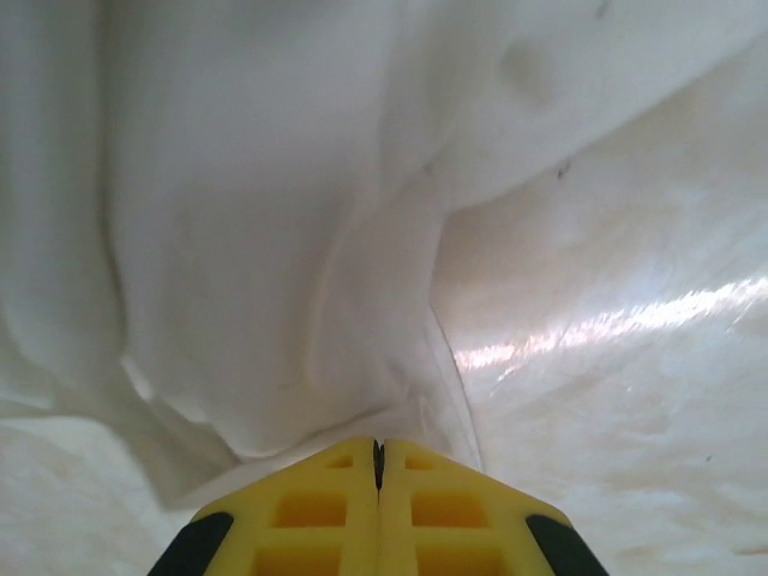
How far must you still advance to be level with the white cloth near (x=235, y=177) in centimetres? Leave out the unit.
4.3
To center the gripper on the white cloth, go left or right?
left
The white cloth - up or down from the tool axis in the wrist image?
up
